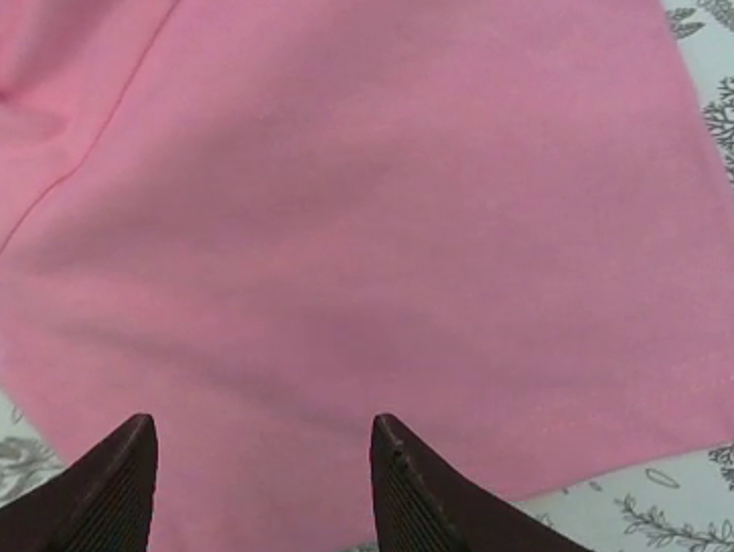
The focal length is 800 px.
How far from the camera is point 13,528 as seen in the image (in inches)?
3.34

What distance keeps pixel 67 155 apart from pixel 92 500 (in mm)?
134

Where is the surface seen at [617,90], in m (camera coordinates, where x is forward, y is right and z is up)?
(0.194, 0.057, 0.042)

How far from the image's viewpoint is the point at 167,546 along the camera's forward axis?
22.5cm

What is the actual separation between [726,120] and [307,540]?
0.150m

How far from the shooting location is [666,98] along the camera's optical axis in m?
0.193

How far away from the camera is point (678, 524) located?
0.698 ft

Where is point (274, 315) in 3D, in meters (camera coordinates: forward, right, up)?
(0.210, -0.025, -0.011)

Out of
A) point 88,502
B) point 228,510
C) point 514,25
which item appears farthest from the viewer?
point 228,510

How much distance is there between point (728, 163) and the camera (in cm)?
19.6

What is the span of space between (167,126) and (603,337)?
122 millimetres

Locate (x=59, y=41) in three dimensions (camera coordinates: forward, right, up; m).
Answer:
(0.201, -0.079, 0.061)

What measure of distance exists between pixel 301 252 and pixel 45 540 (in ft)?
0.430

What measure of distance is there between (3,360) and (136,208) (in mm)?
62

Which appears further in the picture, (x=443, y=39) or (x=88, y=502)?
(x=443, y=39)

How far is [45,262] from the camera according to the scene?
212mm

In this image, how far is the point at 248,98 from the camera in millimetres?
200

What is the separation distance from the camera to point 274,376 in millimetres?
213

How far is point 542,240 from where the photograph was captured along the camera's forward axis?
7.92 inches

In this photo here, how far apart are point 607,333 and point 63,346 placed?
0.145m

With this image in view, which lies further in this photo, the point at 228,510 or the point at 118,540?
the point at 228,510

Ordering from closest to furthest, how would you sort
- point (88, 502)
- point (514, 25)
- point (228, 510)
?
1. point (88, 502)
2. point (514, 25)
3. point (228, 510)

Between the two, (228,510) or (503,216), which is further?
(228,510)
